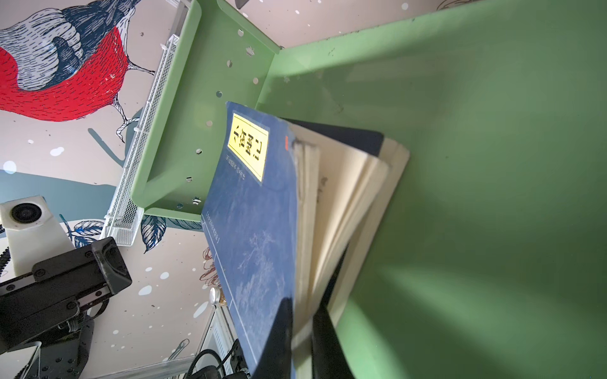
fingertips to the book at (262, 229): left 0.023 m / up 0.007 m / forward 0.044 m
